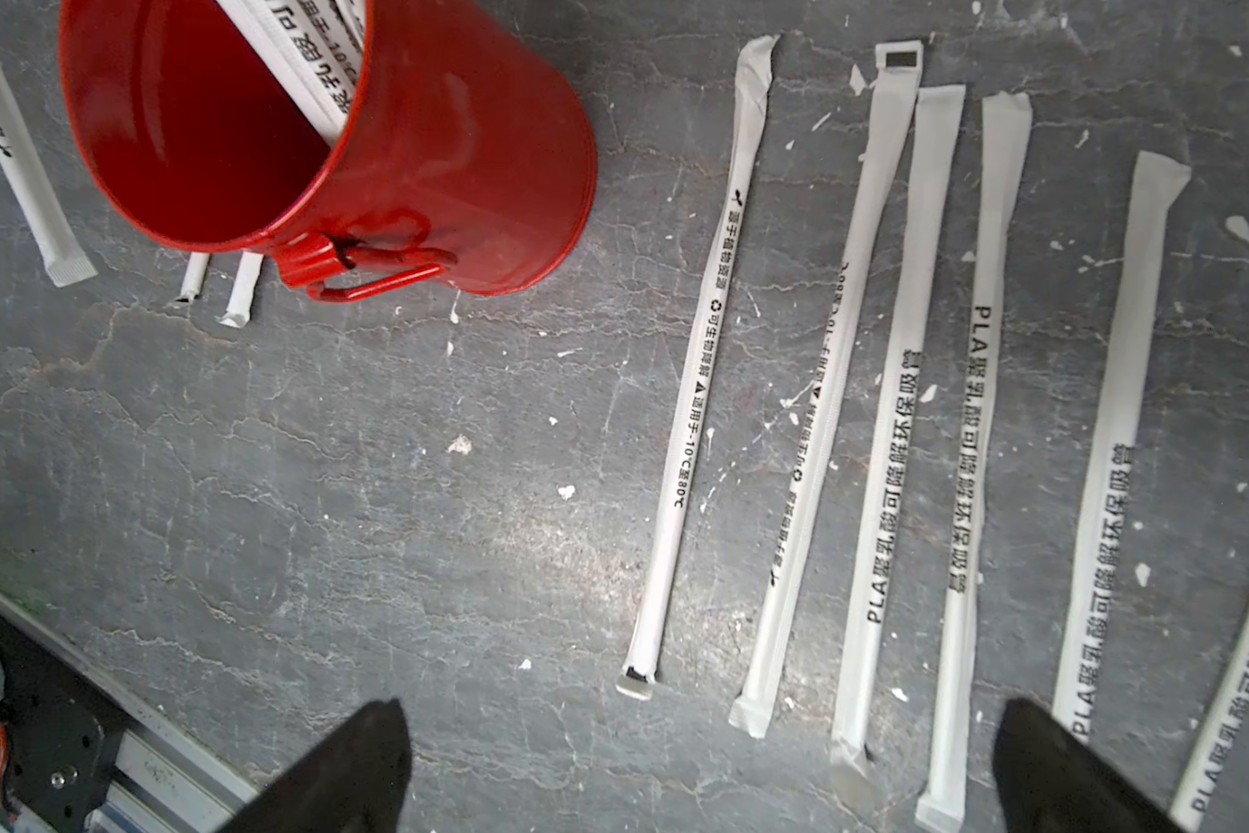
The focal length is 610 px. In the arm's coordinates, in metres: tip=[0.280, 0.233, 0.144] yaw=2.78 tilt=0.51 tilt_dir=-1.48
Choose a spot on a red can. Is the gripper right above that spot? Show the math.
Red can: at (448, 190)
Going straight down, the gripper lands at: (799, 529)
Error right in the picture ≈ -0.088 m
Error up in the picture ≈ 0.098 m
Picture right, in the arm's axes = (cos(yaw), sin(yaw)) = (cos(2.78), sin(2.78)) = (-0.935, 0.354)
Picture up, in the arm's axes = (-sin(yaw), cos(yaw)) = (-0.354, -0.935)
Move = error right × picture right + error up × picture up = -0.088 × (-0.935, 0.354) + 0.098 × (-0.354, -0.935) = (0.048, -0.123) m
New position = tip + move = (0.280, 0.233) + (0.048, -0.123) = (0.328, 0.110) m
Length of the move = √(0.048² + (-0.123)²) = 0.132 m
Lined up (within 0.02 m)? 0.132 ≥ 0.02, so no
